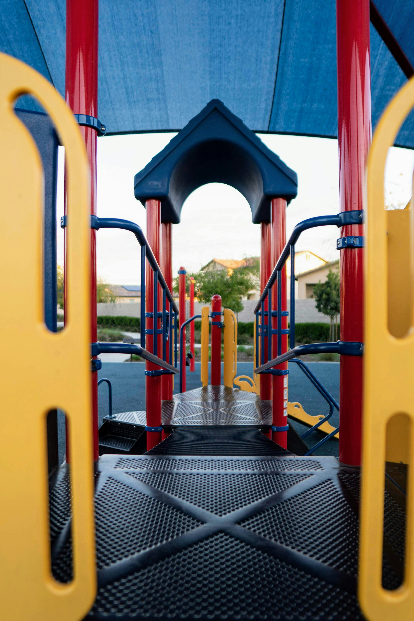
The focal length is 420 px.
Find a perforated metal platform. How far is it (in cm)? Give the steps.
Location: (210, 409)
Opposite edges: (115, 415), (270, 405)
Apparent span = sqrt((270 - 115)^2 + (415 - 405)^2) = 155 px
True span ≈ 119.9 cm
Depth = focal length * true span / apparent span = 420 * 119.9 / 155 = 324.9 cm
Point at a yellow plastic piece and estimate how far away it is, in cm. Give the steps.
Location: (205, 345)
Opposite edges: (204, 385), (205, 306)
Apparent span = sqrt((205 - 204)^2 + (385 - 306)^2) = 79 px
True span ≈ 90.2 cm
Depth = focal length * true span / apparent span = 420 * 90.2 / 79 = 479.5 cm
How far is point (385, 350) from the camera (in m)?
1.12
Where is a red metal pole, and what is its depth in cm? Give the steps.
Location: (153, 324)
Opposite edges: (153, 199), (153, 447)
Apparent span = 447 - 199 = 248 px
True span ≈ 162.8 cm
Depth = focal length * true span / apparent span = 420 * 162.8 / 248 = 275.7 cm
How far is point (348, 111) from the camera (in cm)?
191.4
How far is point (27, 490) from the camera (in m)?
1.11
